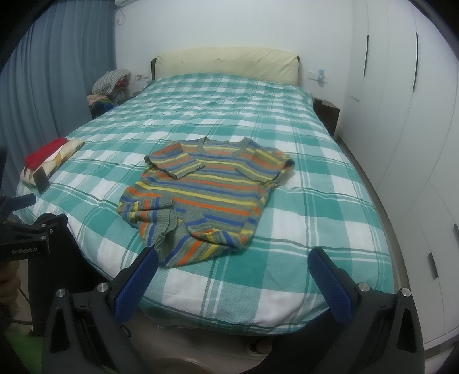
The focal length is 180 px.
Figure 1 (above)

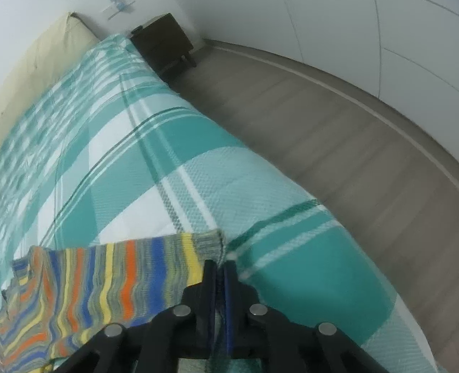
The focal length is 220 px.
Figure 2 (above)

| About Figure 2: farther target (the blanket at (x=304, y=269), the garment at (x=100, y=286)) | The garment. |
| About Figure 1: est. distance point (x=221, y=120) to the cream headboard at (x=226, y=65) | 1.19 meters. |
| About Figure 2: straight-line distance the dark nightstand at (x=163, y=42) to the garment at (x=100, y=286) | 1.45 meters. |
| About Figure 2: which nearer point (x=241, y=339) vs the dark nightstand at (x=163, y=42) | Point (x=241, y=339). |
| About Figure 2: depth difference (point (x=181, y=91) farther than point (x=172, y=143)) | 1.04 meters. |
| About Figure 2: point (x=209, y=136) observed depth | 0.19 meters. |
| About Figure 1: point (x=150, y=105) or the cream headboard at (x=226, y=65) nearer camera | Point (x=150, y=105). |
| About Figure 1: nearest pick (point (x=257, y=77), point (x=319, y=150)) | Point (x=319, y=150). |
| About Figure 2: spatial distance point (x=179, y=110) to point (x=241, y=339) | 0.23 meters. |
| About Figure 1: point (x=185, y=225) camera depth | 0.33 meters. |
